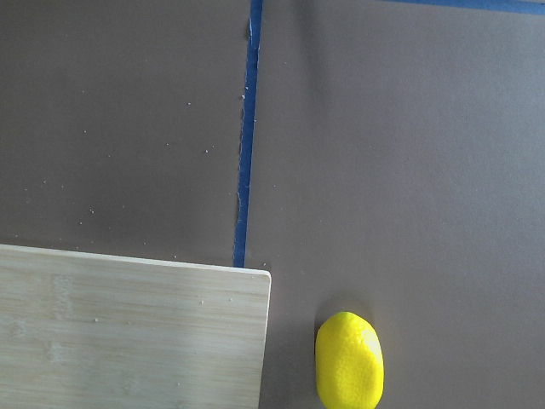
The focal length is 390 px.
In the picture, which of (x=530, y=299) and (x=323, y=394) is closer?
(x=323, y=394)

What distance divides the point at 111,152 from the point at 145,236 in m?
0.08

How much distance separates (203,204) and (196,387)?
0.513ft

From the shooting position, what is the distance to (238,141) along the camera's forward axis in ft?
1.12

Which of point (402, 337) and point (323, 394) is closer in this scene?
point (323, 394)

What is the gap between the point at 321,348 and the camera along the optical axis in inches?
12.85

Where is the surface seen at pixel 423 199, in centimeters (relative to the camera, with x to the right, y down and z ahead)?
(13.2, -0.3, 34.7)

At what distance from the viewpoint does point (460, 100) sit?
1.130 ft

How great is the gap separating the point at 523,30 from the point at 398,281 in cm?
24.6

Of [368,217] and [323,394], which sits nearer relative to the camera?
[323,394]

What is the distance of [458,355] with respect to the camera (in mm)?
351

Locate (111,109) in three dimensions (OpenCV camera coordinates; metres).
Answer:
(-0.139, -0.081, 0.340)

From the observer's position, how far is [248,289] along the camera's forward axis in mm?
335

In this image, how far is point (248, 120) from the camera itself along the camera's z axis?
342mm

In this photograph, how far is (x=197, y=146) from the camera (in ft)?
1.12

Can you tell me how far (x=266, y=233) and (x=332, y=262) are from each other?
0.06m

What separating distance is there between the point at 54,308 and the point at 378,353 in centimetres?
26.8

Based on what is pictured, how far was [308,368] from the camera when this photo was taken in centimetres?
34.8

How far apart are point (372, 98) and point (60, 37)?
0.900 ft

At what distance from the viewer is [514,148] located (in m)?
0.35

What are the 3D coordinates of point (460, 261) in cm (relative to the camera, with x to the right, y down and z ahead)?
(16.6, 5.1, 34.9)
